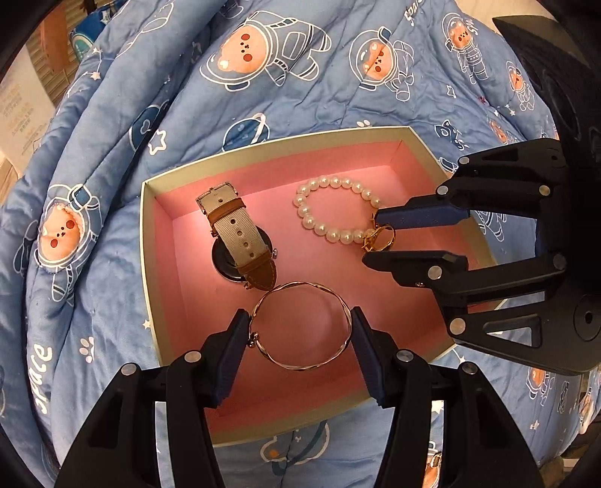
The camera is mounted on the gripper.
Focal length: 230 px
If you stood in front of the camera facing into its lens, which hand would be on the side of the box at pixel x=191, y=304: left or right?
right
Hit the box at pixel x=191, y=304 from its right side, as seen in the image: would it move toward the picture's middle?
no
